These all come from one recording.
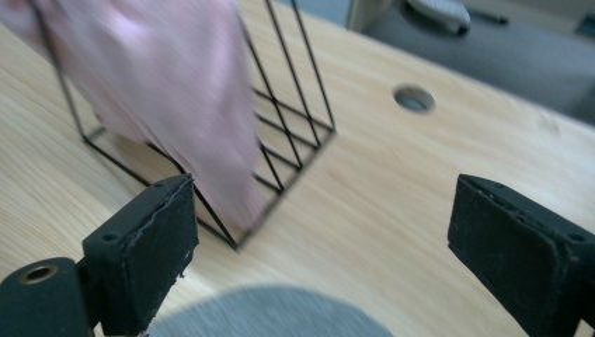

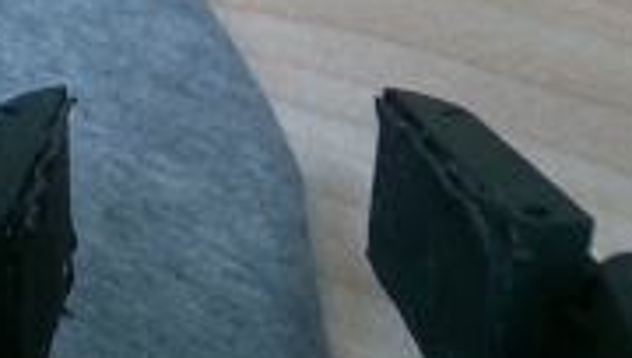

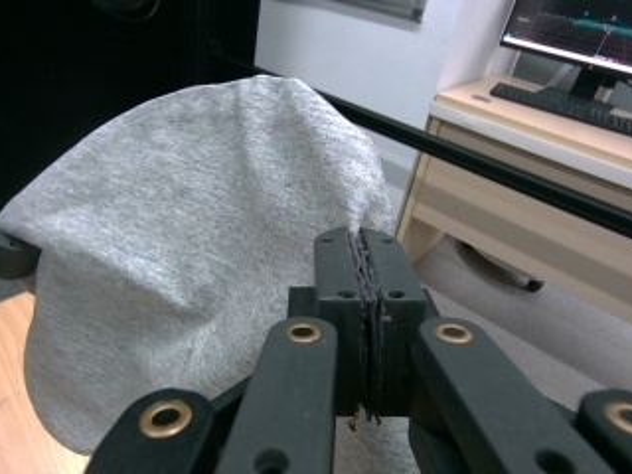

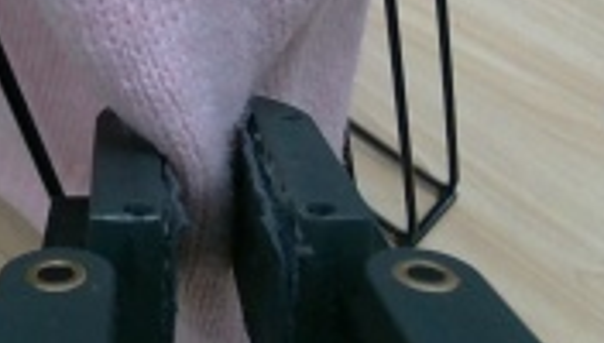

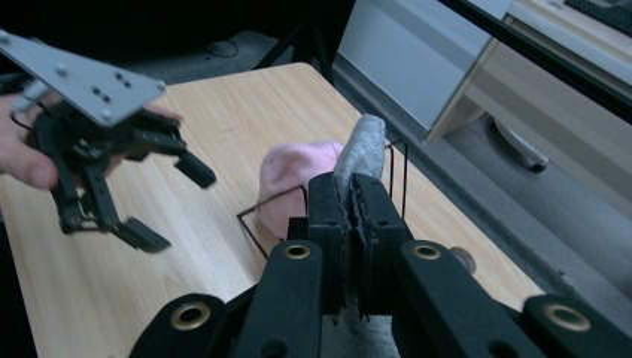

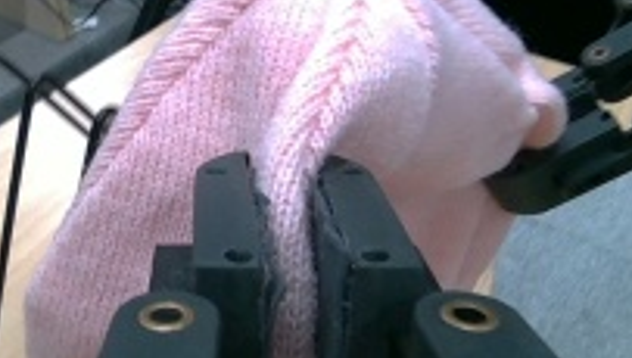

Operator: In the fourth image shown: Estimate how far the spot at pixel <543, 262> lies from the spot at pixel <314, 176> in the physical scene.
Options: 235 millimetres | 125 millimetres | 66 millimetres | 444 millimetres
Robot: 235 millimetres
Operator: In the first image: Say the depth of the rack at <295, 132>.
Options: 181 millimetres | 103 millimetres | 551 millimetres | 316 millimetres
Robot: 316 millimetres
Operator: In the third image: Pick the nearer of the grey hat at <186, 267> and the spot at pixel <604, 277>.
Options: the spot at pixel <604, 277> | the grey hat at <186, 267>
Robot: the grey hat at <186, 267>
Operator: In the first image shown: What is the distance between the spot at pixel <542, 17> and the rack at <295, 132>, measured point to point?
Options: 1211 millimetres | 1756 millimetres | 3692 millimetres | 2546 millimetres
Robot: 1211 millimetres
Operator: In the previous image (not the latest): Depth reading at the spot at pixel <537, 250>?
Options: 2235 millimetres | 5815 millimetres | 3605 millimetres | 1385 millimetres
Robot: 1385 millimetres
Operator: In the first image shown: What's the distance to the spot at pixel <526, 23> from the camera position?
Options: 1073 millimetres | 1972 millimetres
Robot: 1073 millimetres
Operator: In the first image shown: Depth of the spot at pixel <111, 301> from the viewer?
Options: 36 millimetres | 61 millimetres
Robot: 61 millimetres
